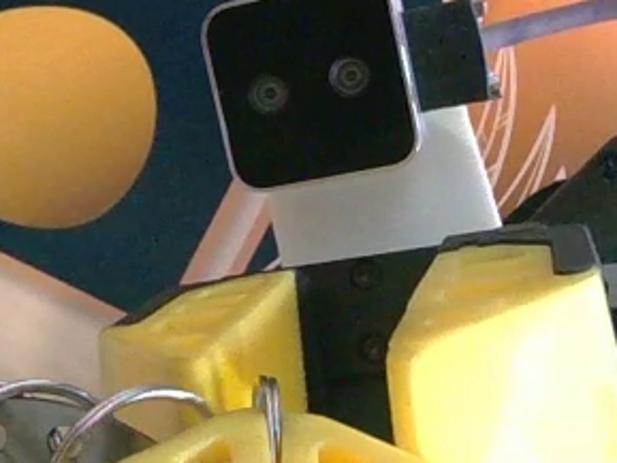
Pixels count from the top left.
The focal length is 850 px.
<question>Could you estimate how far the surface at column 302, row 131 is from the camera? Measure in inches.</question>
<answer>7.4 in</answer>
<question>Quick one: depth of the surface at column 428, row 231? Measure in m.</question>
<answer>0.193 m</answer>
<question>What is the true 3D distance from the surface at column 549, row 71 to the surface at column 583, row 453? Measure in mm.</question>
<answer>595 mm</answer>
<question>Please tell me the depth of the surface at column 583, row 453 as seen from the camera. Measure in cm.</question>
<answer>10.8 cm</answer>
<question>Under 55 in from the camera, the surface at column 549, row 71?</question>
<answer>yes</answer>
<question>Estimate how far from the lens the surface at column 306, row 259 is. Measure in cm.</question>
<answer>19.9 cm</answer>
